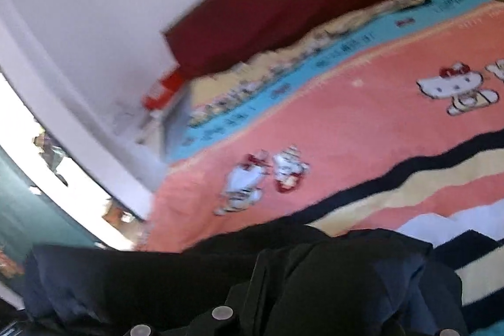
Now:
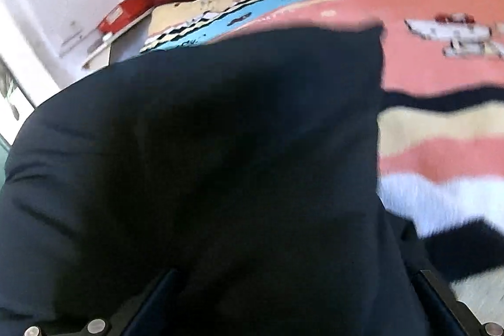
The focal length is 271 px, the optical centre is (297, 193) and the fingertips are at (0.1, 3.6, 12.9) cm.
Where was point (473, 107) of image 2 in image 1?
[468, 159]
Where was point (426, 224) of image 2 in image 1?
[440, 240]
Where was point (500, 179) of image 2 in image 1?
[485, 205]
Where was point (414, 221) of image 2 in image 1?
[432, 242]
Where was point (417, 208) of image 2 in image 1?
[434, 233]
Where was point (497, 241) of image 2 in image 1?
[482, 242]
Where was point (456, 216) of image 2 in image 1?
[457, 233]
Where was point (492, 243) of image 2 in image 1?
[479, 244]
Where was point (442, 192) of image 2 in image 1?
[448, 221]
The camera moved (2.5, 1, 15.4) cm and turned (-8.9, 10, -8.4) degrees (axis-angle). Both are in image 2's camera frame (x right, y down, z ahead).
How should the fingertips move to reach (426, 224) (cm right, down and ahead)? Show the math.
In image 1: (440, 240)
Lens distortion: too large to triangulate
Depth ≈ 16.7 cm
Right of the camera ≈ 8.7 cm
Down from the camera ≈ 2.1 cm
Offset = (right, down, depth) - fingertips = (8.7, 2.1, 16.7) - (0.1, 3.6, 12.9) = (8.6, -1.5, 3.8) cm
Between the fingers? no
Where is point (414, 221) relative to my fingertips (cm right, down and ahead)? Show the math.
In image 1: (432, 242)
Lens distortion: too large to triangulate
Depth ≈ 17.2 cm
Right of the camera ≈ 7.9 cm
Down from the camera ≈ 1.9 cm
Offset = (right, down, depth) - fingertips = (7.9, 1.9, 17.2) - (0.1, 3.6, 12.9) = (7.8, -1.7, 4.3) cm
Between the fingers? no
